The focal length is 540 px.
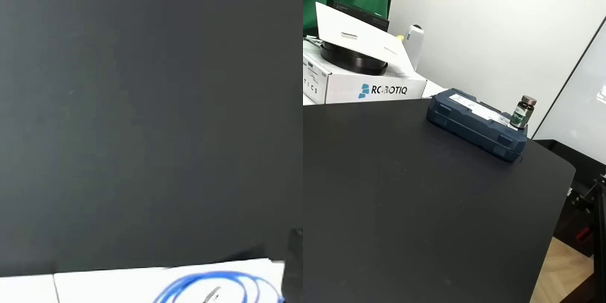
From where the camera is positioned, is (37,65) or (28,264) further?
(28,264)

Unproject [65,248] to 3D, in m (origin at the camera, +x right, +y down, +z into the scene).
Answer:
(-0.140, 0.158, 0.873)

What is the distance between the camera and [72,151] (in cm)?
77.0

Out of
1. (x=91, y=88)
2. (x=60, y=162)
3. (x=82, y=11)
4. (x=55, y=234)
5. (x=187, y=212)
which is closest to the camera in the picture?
(x=82, y=11)

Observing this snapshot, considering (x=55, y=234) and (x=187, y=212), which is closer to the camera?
(x=55, y=234)

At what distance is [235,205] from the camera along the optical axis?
0.938 meters

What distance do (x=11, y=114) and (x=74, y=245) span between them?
0.270 meters

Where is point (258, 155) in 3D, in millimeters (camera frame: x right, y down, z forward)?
(158, 8, 889)

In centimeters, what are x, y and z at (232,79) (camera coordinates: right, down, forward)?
(10.5, -9.7, 79.1)

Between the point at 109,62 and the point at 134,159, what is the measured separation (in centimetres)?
16.5

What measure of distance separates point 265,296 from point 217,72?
529mm

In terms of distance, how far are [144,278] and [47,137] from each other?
362mm

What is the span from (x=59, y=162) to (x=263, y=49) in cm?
31.3

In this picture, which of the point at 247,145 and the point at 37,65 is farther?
the point at 247,145

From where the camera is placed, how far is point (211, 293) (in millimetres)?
1054

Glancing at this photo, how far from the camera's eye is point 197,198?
901 millimetres

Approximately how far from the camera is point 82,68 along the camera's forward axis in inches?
27.68

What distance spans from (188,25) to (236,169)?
0.874 feet

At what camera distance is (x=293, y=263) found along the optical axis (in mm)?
168

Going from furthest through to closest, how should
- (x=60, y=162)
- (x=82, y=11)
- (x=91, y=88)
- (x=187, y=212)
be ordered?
(x=187, y=212)
(x=60, y=162)
(x=91, y=88)
(x=82, y=11)

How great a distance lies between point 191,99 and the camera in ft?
2.586

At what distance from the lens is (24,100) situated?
70.0cm

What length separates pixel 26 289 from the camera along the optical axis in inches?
34.09
